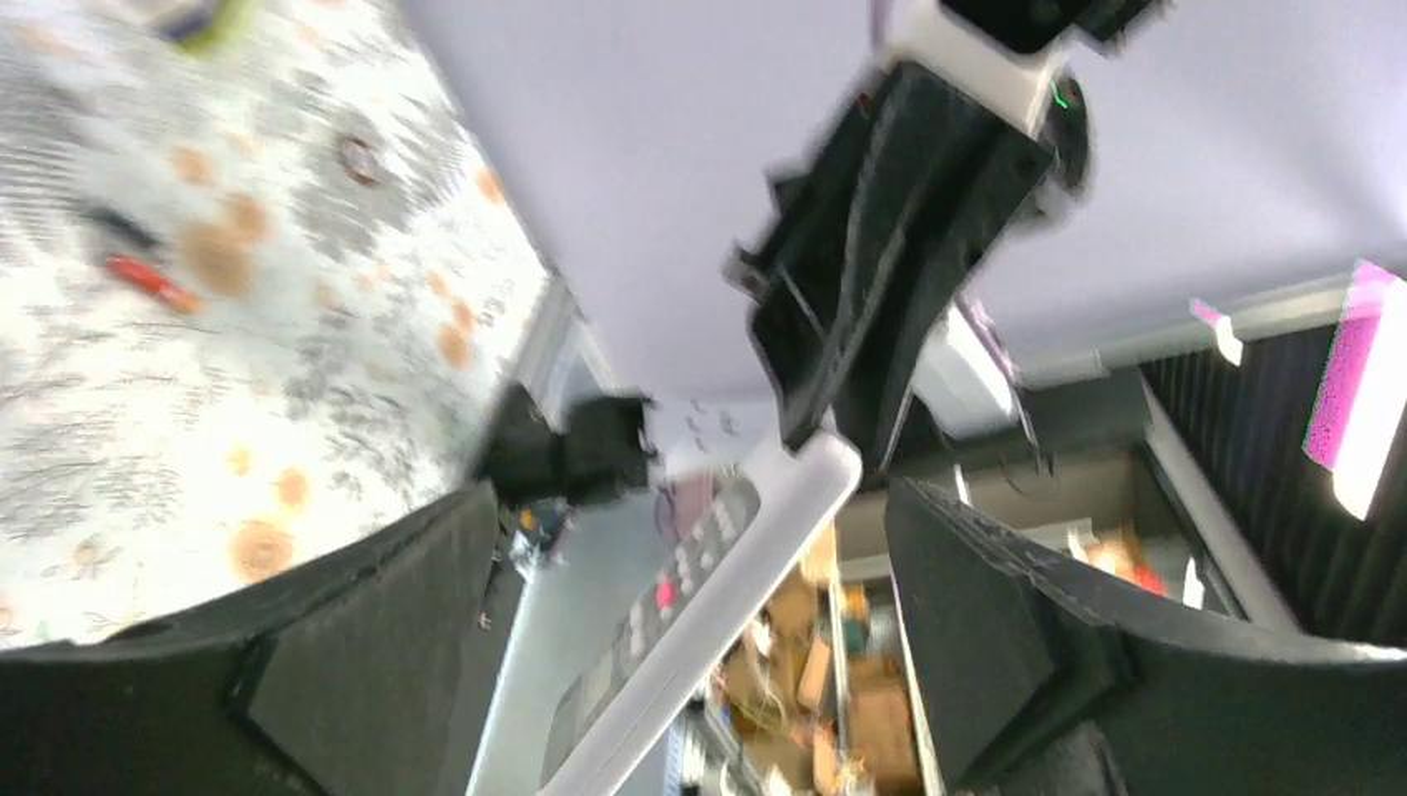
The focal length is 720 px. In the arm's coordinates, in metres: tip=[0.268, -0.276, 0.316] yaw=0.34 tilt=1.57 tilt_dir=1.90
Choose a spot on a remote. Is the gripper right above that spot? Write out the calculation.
Remote: at (783, 493)
Where the gripper would land: left of the picture
Offset right in the picture ≈ 0.040 m
Offset up in the picture ≈ 0.022 m
Picture right, in the arm's axes = (cos(yaw), sin(yaw)) = (cos(0.34), sin(0.34)) = (0.943, 0.333)
Picture up, in the arm's axes = (-sin(yaw), cos(yaw)) = (-0.333, 0.943)
Move = offset right × picture right + offset up × picture up = 0.040 × (0.943, 0.333) + 0.022 × (-0.333, 0.943) = (0.030, 0.034) m
Target = tip + move = (0.268, -0.276) + (0.030, 0.034) = (0.298, -0.242) m
Length of the move = √(0.030² + 0.034²) = 0.045 m
Lined up (within 0.02 m)? 0.045 ≥ 0.02, so no
